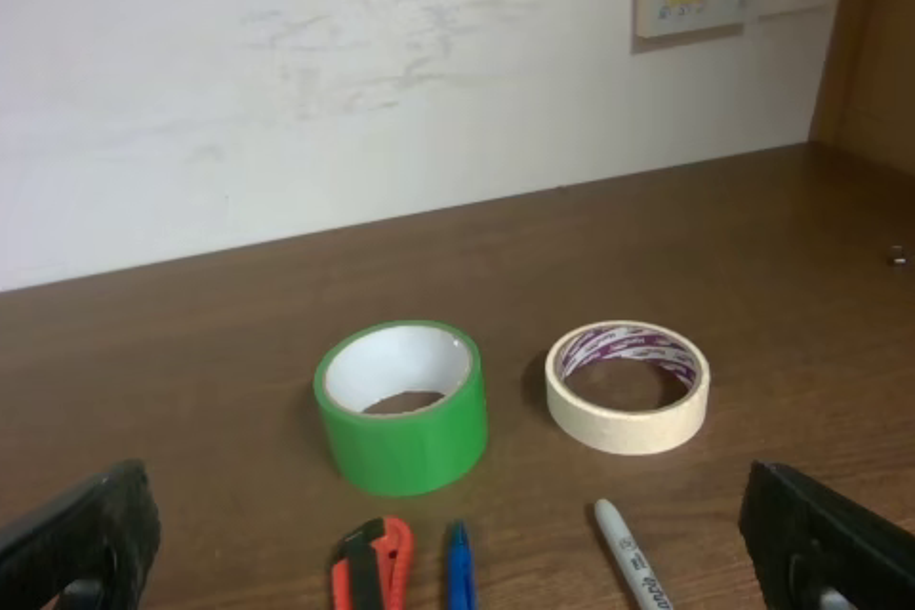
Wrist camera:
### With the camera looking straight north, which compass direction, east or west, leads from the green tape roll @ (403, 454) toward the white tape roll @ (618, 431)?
east

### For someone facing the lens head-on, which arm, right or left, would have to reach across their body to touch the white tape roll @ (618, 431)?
right

